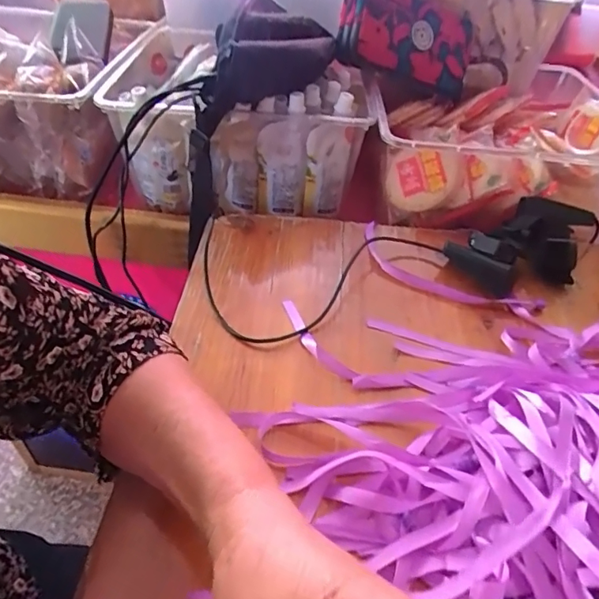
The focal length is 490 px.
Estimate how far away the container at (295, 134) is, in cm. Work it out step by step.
Opposite edges: (212, 139), (363, 139)
Actual size ~ 17.7 cm
Size in the image = 363 - 212 = 151 px
Depth = focal length * actual size / size in the image = 490 * 17.7 / 151 = 57.4 cm
